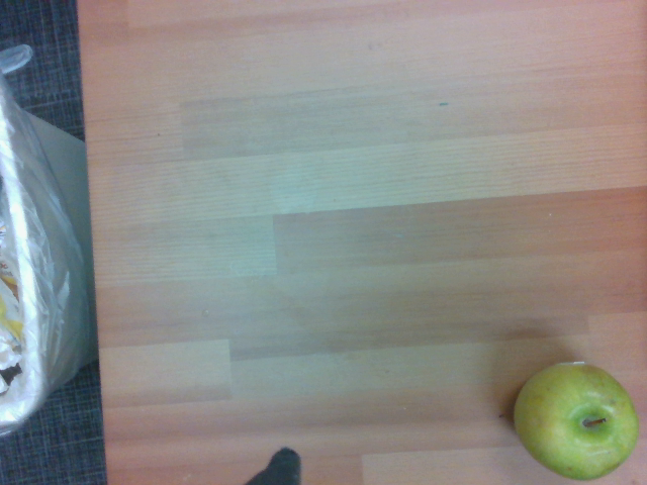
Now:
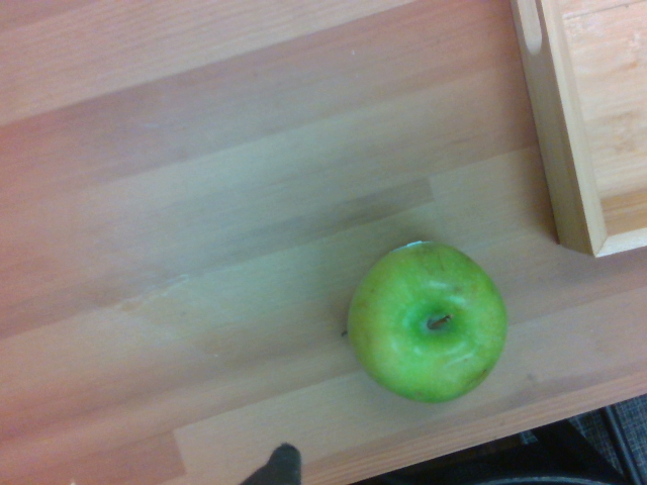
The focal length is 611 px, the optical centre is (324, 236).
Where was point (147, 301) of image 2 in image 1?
[364, 356]
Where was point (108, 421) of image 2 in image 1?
[317, 437]
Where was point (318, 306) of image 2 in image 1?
[487, 390]
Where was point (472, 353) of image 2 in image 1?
[614, 448]
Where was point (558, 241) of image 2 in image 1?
out of view
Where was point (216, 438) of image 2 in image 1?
[391, 470]
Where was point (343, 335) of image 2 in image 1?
[500, 417]
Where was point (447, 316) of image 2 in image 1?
[603, 419]
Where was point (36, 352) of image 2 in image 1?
[280, 373]
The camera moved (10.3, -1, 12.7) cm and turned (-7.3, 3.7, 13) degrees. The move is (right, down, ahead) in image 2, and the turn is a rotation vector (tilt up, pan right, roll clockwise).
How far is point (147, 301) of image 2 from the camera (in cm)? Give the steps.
In image 1: (364, 356)
Lens distortion: small
Without the rotation = (364, 356) rotated by (7.3, -3.7, -13) degrees = (341, 270)
Disparity in x = 341 - 147 = 194 px
Pixels from centre = 341 - 324 = 17 px
Depth = (focal length · move right - pixels from centre · move ahead) / disparity = (611 · 10.3 - 17 · 12.7) / 194 = (6293.3 - 215.9) / 194 = 6077.4 / 194 = 31.3 cm
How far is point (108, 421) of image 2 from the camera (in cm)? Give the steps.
In image 1: (317, 437)
Lens distortion: small
Without the rotation = (317, 437) rotated by (7.3, -3.7, -13) degrees = (314, 355)
Disparity in x = 314 - 108 = 206 px
Pixels from centre = 314 - 324 = -10 px
Depth = (focal length · move right - pixels from centre · move ahead) / disparity = (611 · 10.3 - (-10) · 12.7) / 206 = (6293.3 - (-127)) / 206 = 6420.3 / 206 = 31.2 cm
